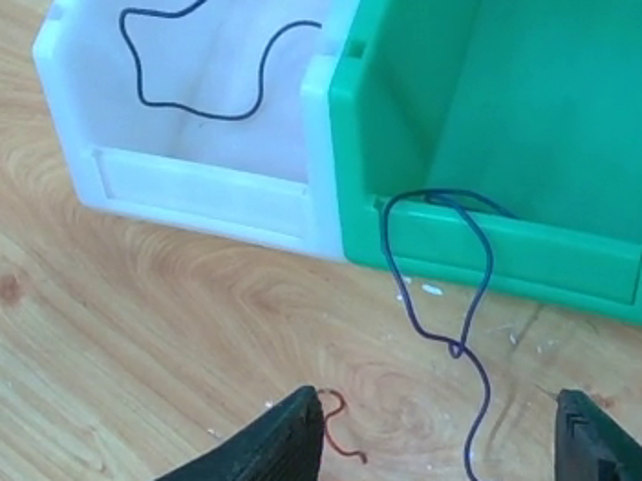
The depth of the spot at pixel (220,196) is 0.307 m.
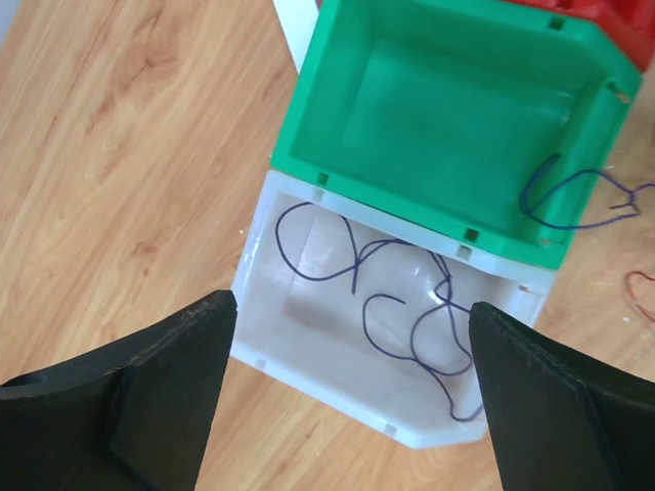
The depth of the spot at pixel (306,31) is 0.315 m.
